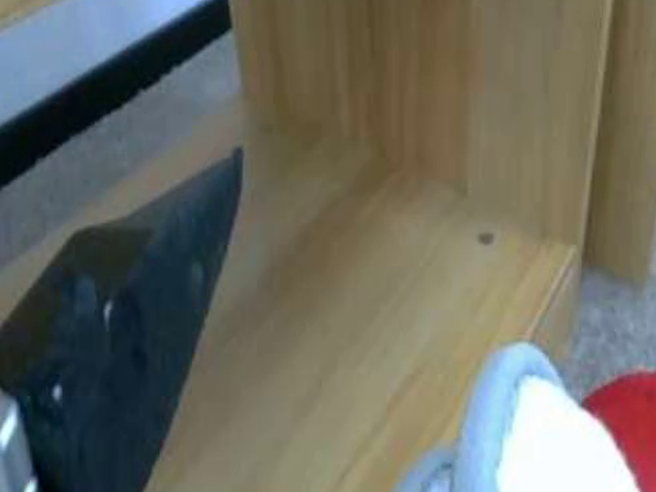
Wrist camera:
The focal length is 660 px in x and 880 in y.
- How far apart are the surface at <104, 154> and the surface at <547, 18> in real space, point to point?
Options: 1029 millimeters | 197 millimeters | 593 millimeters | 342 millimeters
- 593 millimeters
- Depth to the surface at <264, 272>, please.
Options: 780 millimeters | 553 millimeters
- 553 millimeters
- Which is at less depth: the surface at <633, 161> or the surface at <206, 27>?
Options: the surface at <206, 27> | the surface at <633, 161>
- the surface at <633, 161>
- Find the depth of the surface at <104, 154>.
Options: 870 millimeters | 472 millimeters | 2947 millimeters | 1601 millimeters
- 870 millimeters
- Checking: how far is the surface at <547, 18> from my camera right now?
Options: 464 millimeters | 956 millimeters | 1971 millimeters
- 464 millimeters
